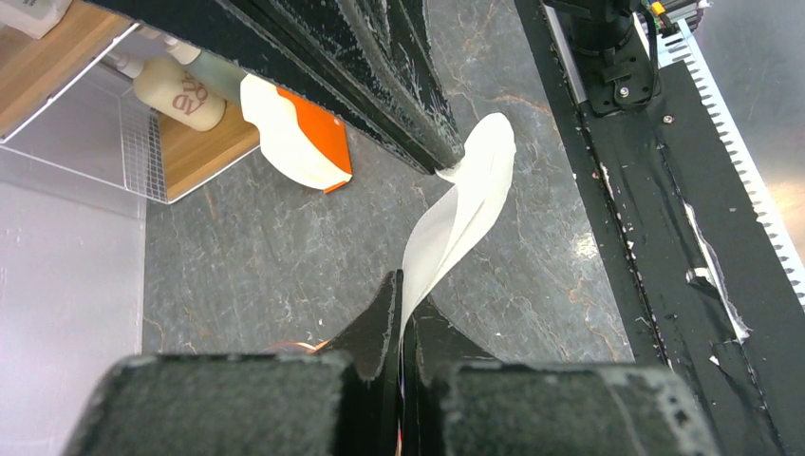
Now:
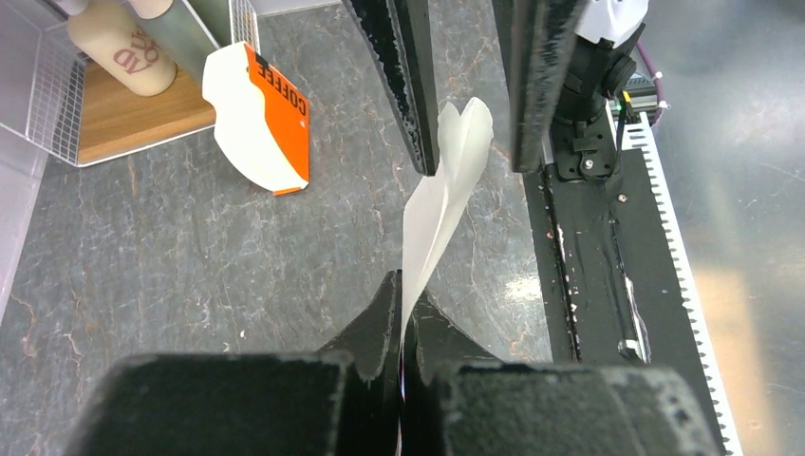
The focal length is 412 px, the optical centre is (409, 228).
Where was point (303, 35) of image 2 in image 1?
hidden
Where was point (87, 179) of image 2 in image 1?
[177, 212]
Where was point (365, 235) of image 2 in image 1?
[412, 212]
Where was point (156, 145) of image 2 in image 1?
[222, 171]
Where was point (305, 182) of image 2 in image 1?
[349, 175]
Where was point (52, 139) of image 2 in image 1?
[145, 185]
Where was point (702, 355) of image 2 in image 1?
[790, 271]
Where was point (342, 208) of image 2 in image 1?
[386, 192]
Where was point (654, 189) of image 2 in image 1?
[705, 101]
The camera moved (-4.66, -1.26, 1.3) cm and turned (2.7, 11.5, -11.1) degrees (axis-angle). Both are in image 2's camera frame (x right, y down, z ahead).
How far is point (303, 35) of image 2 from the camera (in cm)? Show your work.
In image 1: hidden, so can't triangulate
Depth ≈ 63.3 cm
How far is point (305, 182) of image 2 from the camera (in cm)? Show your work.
In image 1: (349, 175)
Lens distortion: small
Without the rotation = (349, 175) rotated by (-2.7, -11.5, 11.1) degrees = (272, 173)
Parallax in x = 272 - 305 = -33 px
Pixels from centre = 272 - 409 = -137 px
Depth = (focal length × move right - pixels from centre × move ahead) / parallax = (412 × (-4.66) - (-137) × 1.3) / (-33) = (-1919.92 - (-178.1)) / (-33) = -1741.82 / (-33) = 52.8 cm
